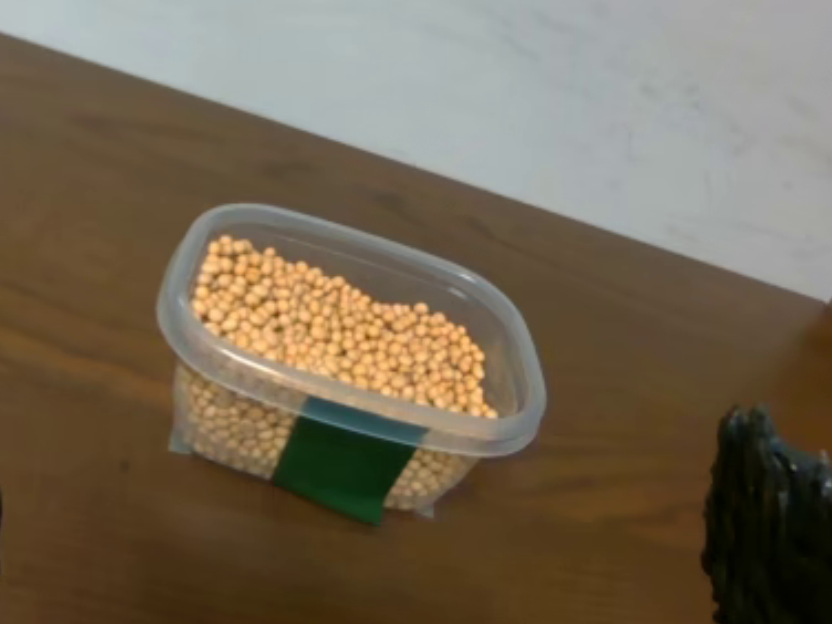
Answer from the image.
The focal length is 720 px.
Forward distance along the gripper's pointing direction, fingertips to the green label located at (350, 465) (centimeters)? Round it. Use a full sentence. Answer: The approach-axis offset between the TCP and the green label located at (350, 465) is 15 centimetres.
